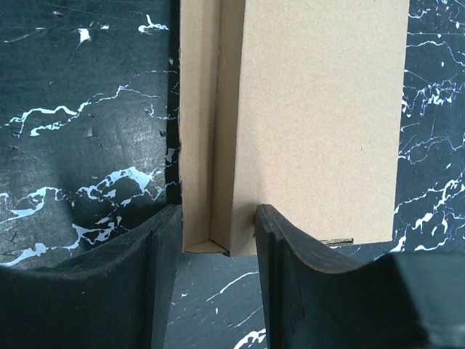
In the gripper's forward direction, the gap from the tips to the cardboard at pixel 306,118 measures 1.8in.
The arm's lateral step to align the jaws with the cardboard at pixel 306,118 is 2.0in to the right.
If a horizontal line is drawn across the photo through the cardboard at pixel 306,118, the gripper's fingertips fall below it.
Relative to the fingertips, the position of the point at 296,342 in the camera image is lower.
